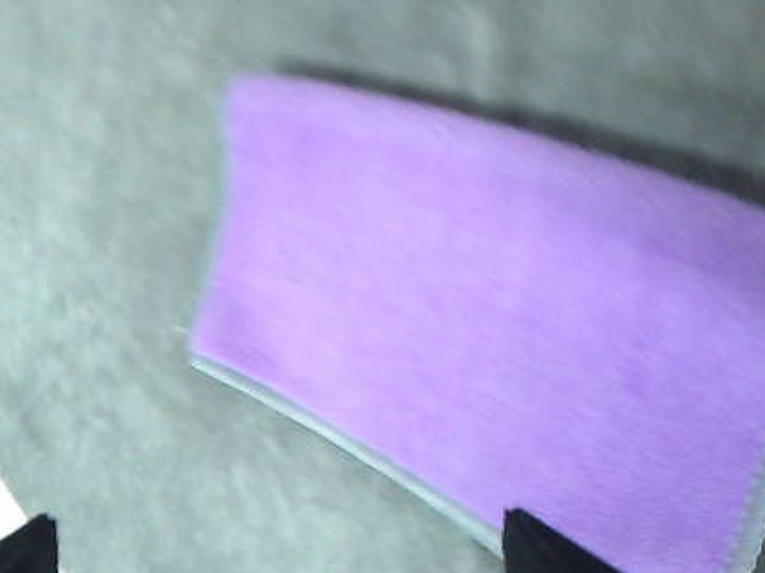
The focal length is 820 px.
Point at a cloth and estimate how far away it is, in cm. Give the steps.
Pixel: (576, 337)
Edge pixels: (435, 504), (562, 142)
Size in pixels = √((562 - 435)² + (504 - 142)²) = 384 px
Physical size ≈ 12.1 cm
Distance from the camera = focal length × physical size / size in pixels = 820 × 12.1 / 384 = 25.8 cm
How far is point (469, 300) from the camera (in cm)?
26.2
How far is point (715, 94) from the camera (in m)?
0.215
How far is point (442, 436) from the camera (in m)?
0.271
